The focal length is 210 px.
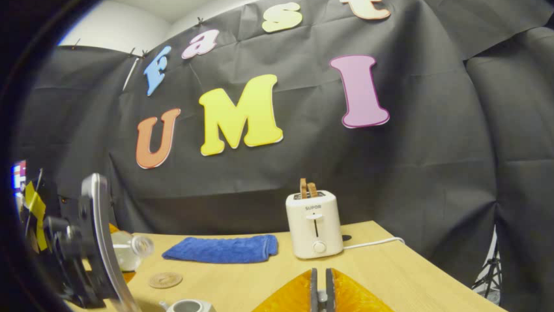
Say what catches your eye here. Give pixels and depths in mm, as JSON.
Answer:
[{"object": "coaster", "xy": [165, 279], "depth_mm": 365}, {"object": "blue cloth", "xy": [221, 249], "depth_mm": 545}, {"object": "white toaster", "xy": [313, 223], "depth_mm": 449}]

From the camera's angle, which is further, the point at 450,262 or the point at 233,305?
the point at 450,262

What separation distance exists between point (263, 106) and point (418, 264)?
0.733 meters

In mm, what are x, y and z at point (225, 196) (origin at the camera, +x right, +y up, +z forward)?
(-198, -162, 754)

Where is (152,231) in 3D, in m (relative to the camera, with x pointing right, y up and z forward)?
(-0.654, -0.389, 0.858)

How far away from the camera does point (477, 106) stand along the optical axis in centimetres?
43.7

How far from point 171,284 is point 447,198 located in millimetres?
820

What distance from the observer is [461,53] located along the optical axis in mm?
457

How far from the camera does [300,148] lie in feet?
2.281

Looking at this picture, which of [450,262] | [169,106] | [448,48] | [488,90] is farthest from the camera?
[169,106]

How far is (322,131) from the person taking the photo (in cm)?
67.4

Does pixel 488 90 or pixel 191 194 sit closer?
pixel 488 90

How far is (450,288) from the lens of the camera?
0.554 feet

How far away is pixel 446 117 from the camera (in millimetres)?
506

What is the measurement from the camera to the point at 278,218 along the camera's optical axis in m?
0.700

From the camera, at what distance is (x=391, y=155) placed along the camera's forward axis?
0.602 m

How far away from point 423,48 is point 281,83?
575 mm

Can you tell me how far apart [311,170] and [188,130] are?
576 millimetres
